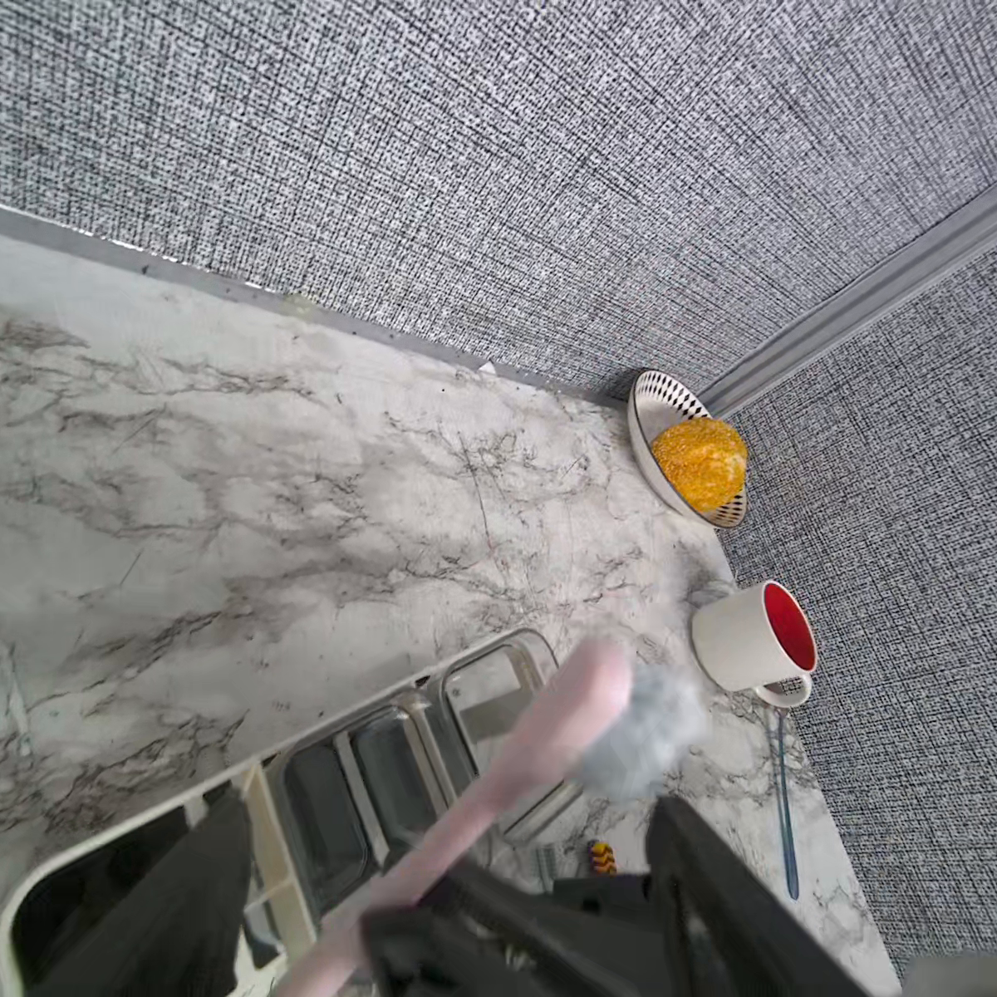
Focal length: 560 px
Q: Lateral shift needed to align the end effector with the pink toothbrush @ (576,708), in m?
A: right by 0.016 meters
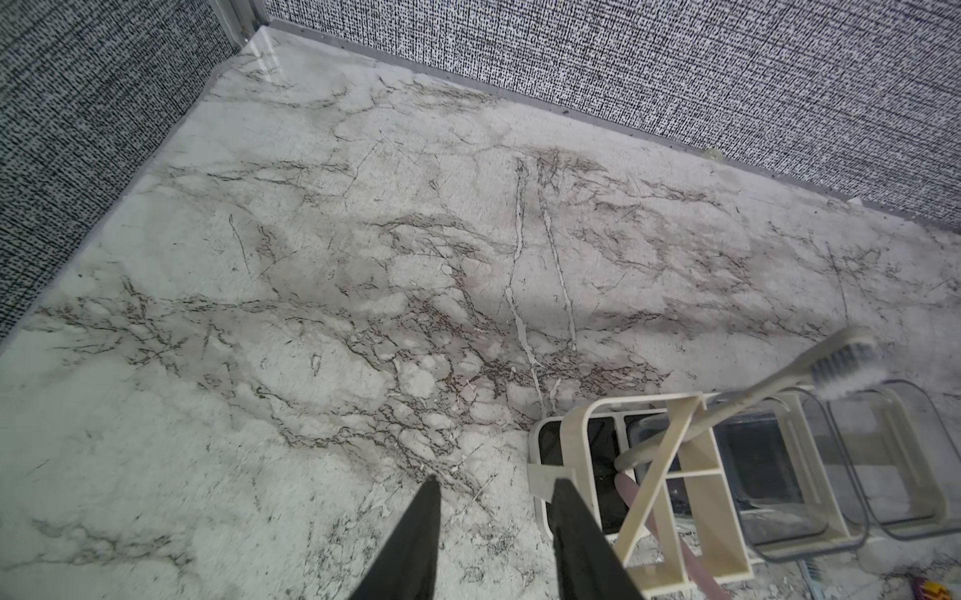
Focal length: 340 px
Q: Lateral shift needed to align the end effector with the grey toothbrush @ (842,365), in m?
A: right by 0.116 meters
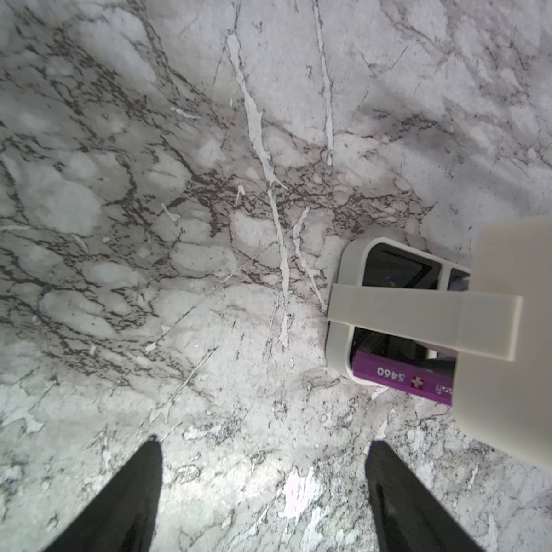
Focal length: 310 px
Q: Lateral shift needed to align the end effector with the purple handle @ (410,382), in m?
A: right by 0.074 meters
